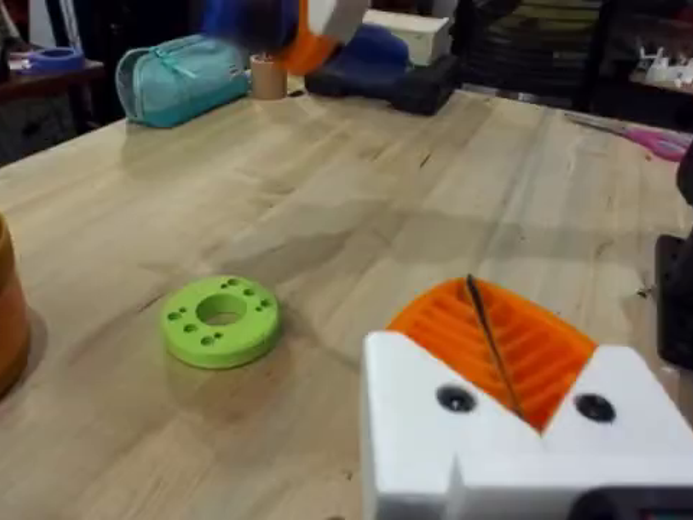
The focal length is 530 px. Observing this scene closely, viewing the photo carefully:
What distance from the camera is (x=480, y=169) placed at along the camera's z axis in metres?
0.683

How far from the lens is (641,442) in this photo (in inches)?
4.20

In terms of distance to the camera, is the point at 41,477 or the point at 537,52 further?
the point at 537,52

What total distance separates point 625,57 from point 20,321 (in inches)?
72.42

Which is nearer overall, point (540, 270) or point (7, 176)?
point (540, 270)

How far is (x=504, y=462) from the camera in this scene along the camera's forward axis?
0.087 metres

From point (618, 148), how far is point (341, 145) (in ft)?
1.336

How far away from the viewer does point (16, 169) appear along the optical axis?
602mm

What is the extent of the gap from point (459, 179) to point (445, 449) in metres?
0.580

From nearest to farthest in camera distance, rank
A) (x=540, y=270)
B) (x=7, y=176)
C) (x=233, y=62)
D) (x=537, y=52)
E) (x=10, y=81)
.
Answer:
1. (x=540, y=270)
2. (x=7, y=176)
3. (x=233, y=62)
4. (x=10, y=81)
5. (x=537, y=52)

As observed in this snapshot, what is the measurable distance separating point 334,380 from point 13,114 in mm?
3423

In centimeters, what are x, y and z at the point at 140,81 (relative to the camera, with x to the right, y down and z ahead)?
(-27.0, -23.4, 69.1)

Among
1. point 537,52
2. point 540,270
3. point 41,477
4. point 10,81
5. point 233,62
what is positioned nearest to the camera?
point 41,477

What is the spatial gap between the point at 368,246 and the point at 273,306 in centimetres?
14.8

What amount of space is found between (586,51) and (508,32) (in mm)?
267

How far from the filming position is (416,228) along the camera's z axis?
0.549 m

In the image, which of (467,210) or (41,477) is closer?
(41,477)

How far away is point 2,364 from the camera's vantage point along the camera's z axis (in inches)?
12.94

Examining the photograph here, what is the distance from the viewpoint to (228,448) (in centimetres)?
32.0

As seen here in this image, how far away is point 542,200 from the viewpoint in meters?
0.623

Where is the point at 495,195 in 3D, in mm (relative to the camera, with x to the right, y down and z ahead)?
(176, -76, 623)

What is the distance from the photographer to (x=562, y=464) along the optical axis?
87mm

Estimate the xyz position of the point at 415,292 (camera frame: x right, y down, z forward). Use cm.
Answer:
(6.0, 2.8, 46.1)
